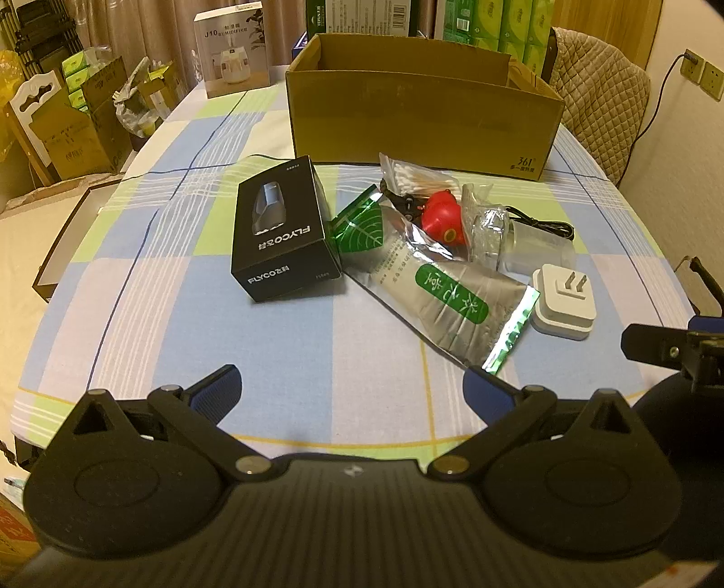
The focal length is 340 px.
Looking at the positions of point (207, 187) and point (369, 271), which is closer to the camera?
point (369, 271)

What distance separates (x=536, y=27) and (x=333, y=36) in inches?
18.09

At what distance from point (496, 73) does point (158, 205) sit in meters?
0.564

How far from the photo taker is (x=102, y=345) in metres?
0.250

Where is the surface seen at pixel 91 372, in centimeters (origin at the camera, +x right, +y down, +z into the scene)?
(-24.0, 7.8, 23.2)

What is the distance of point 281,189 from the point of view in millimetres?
293

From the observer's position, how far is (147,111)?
93.2 centimetres

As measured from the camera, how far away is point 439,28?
113.5 cm

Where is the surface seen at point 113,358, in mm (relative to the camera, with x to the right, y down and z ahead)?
(-216, 64, 243)

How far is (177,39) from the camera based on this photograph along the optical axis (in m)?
1.158

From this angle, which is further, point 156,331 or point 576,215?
point 576,215

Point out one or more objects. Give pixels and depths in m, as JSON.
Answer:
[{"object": "silver foil pouch", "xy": [434, 289], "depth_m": 0.249}, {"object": "open cardboard box", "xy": [420, 121], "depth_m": 0.354}, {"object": "black shaver box", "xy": [284, 239], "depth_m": 0.253}, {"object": "table", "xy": [150, 289], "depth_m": 0.290}]

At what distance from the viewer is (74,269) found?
1.002 ft

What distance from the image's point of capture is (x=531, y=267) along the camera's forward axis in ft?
0.977

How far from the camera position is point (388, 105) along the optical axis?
0.339 m

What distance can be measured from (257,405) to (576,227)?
405 millimetres

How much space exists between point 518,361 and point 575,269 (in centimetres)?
12.9

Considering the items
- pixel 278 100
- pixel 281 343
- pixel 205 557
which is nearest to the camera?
pixel 205 557
